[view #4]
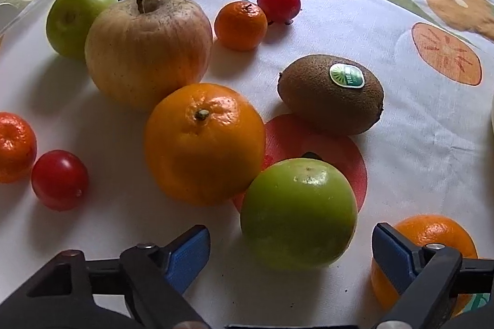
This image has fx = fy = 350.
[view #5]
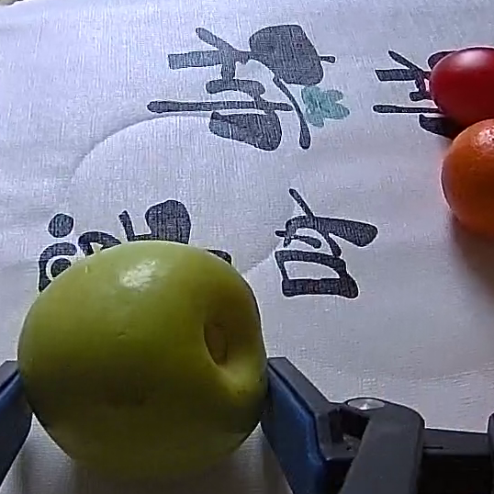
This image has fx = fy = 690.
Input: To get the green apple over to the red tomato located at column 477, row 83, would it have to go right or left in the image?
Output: right
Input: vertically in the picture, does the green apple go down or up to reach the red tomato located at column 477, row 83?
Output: up
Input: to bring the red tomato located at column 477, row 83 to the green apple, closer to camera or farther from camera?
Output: closer
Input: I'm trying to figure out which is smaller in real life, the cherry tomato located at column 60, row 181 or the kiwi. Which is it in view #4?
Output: the cherry tomato
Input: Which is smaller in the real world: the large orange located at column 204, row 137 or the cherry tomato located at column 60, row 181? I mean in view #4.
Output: the cherry tomato
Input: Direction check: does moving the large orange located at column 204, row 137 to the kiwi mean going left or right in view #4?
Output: right
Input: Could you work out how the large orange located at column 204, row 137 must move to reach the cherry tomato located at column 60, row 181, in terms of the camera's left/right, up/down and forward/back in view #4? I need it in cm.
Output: left by 7.6 cm, down by 2.0 cm and back by 0.3 cm
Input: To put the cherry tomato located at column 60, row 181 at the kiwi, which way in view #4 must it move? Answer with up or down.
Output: up
